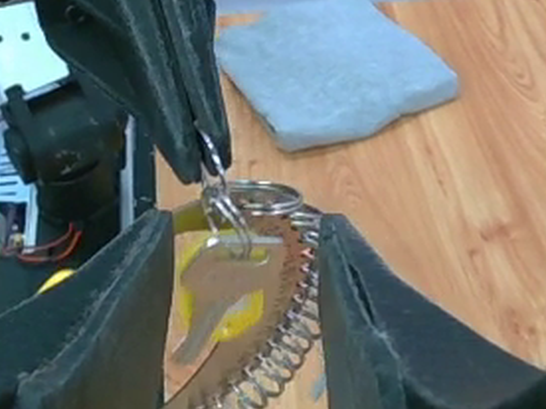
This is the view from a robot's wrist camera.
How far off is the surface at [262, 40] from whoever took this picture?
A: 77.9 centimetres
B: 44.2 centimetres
A

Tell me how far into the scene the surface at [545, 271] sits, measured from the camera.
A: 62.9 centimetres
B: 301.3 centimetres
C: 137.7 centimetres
A

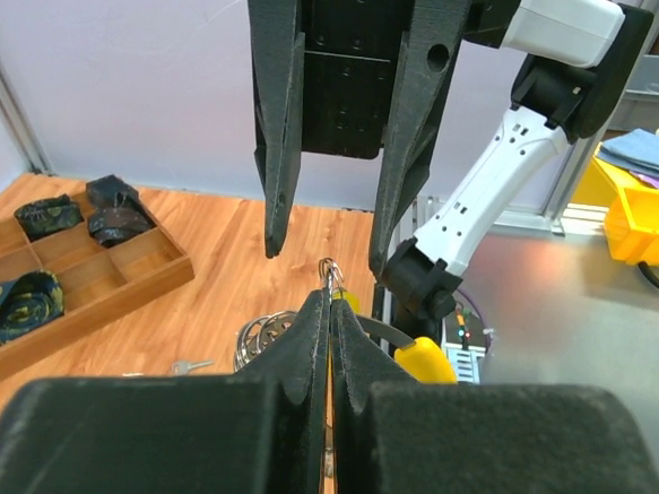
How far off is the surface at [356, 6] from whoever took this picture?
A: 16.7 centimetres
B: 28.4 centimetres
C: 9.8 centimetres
A

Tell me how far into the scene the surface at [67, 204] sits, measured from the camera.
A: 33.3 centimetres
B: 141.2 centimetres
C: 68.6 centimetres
C

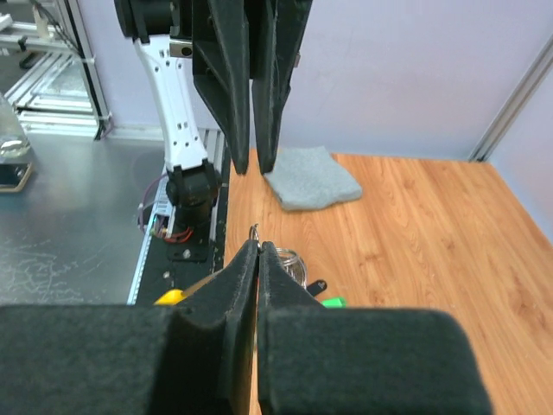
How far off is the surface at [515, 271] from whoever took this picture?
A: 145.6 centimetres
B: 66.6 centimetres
B

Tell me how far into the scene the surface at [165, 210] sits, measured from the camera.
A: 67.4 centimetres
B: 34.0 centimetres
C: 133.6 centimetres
A

